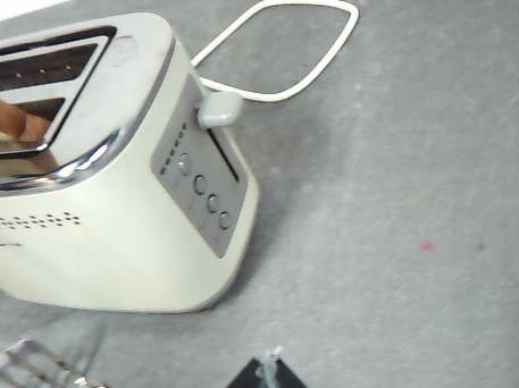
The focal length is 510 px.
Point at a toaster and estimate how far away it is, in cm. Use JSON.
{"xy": [123, 212], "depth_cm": 30.3}
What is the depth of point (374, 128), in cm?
46.9
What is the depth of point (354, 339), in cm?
36.8
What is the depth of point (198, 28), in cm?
66.1
